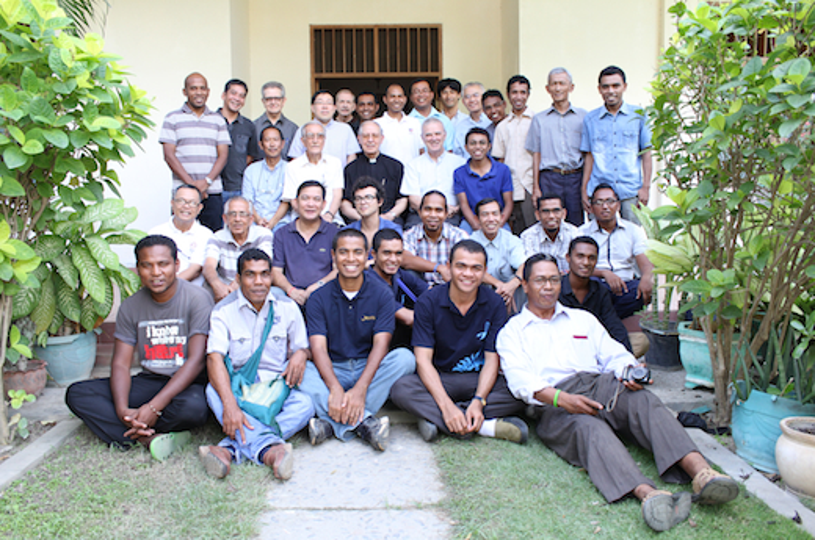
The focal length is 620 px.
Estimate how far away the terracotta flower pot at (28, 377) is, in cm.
403.1
